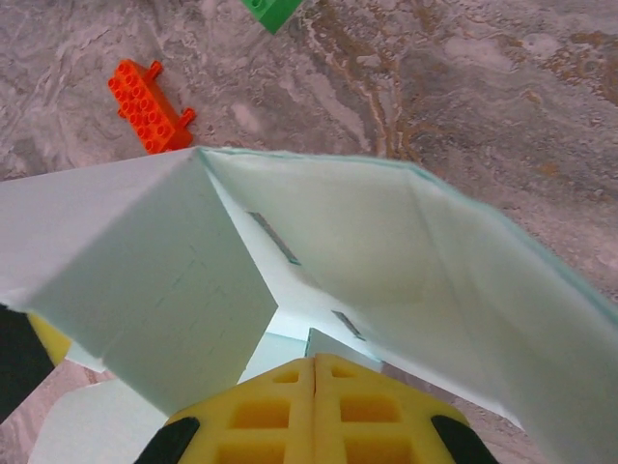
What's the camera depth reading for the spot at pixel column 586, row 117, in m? 0.182 m
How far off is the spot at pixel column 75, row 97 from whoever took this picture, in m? 0.382 m
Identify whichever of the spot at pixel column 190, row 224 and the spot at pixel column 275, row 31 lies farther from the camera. The spot at pixel column 275, row 31
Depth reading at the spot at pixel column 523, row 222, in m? 0.191 m
